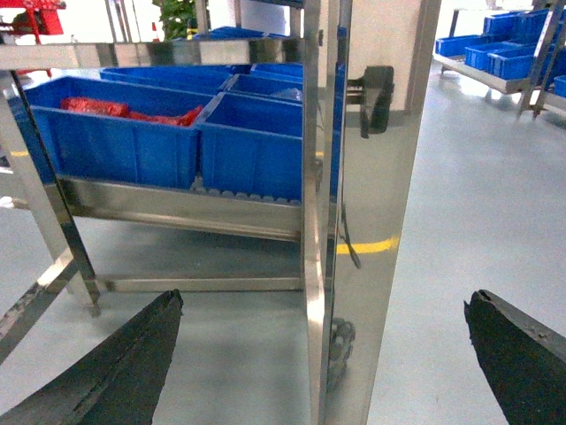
Q: Let me know the depth of the surface at (188, 162). In centimeters, please.
A: The surface at (188, 162) sits about 86.8 cm away.
Q: hey which is further back, the surface at (215, 105) or the surface at (546, 345)
A: The surface at (215, 105) sits farther back.
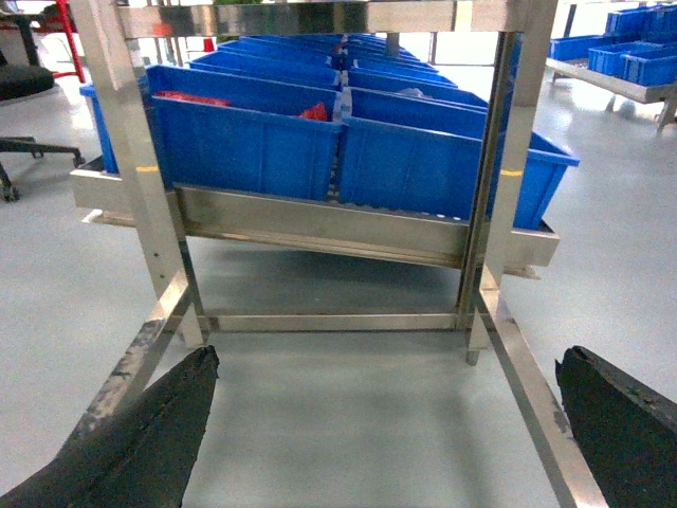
Q: Let me know the depth of the surface at (111, 441). In centimeters, please.
A: The surface at (111, 441) sits about 7.0 cm away.
Q: hey which is further back, the surface at (79, 492) or the surface at (530, 361)
A: The surface at (530, 361) sits farther back.
